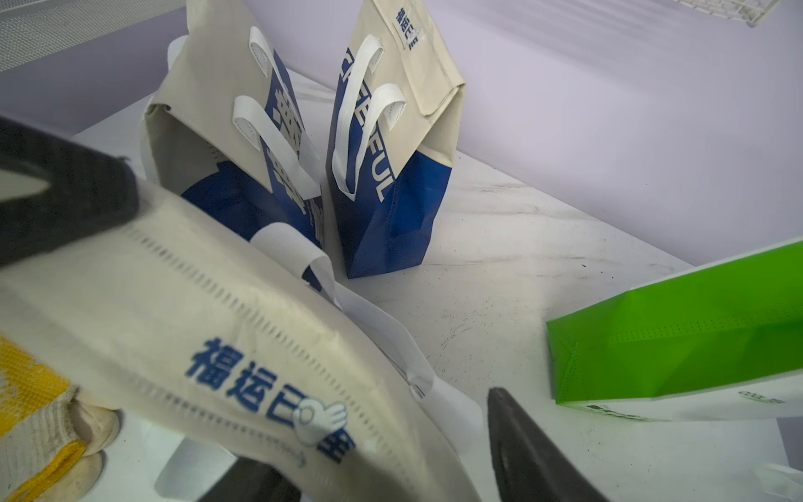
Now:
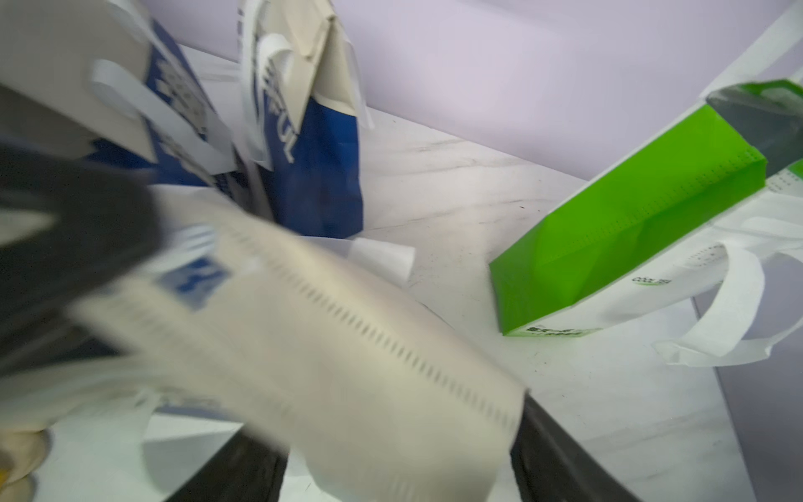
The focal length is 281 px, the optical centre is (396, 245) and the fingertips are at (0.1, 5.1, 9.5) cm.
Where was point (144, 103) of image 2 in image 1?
[268, 135]
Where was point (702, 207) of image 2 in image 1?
out of view
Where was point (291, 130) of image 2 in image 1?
[389, 173]
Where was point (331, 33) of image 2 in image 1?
[456, 97]
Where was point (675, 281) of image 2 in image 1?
[788, 403]
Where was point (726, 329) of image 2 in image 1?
out of view
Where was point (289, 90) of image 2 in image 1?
[392, 136]
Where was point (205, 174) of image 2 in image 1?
[299, 199]
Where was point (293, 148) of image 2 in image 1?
[386, 189]
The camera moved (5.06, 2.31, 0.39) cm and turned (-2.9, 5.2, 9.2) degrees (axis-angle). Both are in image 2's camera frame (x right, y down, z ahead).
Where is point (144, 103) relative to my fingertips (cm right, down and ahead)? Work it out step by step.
Match in image 1: (268, 135)
Lens distortion: small
With the camera's turn undone = (268, 135) rotated by (2.9, -5.2, -9.2) degrees = (214, 138)
Disparity in x = 214 - 144 = 70 px
Pixels from centre = 214 - 396 = -182 px
Depth = (focal length * move right - pixels from centre * move ahead) / disparity = (281 * 5.06 - (-182) * 0.39) / 70 = (1421.86 - (-70.98)) / 70 = 1492.84 / 70 = 21.3 cm
Right of the camera ~ -19.1 cm
Down from the camera ~ -10.0 cm
From the fingertips = (right, down, depth) - fingertips = (-19.1, -10.0, 21.3) - (0.1, 5.1, 9.5) = (-19.2, -15.1, 11.8) cm
Between the fingers? no
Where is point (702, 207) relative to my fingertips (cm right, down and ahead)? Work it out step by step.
Match in image 1: out of view, so can't triangulate
Estimated depth ~ 19.2 cm
Right of the camera ~ 21.0 cm
Down from the camera ~ -2.4 cm
From the fingertips = (right, down, depth) - fingertips = (21.0, -2.4, 19.2) - (0.1, 5.1, 9.5) = (20.9, -7.5, 9.7) cm
Between the fingers? no
